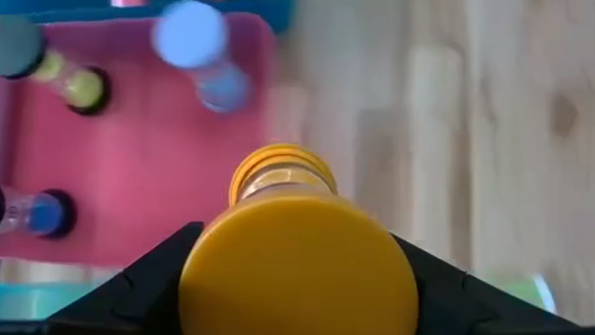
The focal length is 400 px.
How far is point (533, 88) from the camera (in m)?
0.302
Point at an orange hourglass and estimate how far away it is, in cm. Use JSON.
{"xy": [296, 292], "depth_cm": 7.0}
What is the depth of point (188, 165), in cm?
34.6
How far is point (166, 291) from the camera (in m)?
0.071
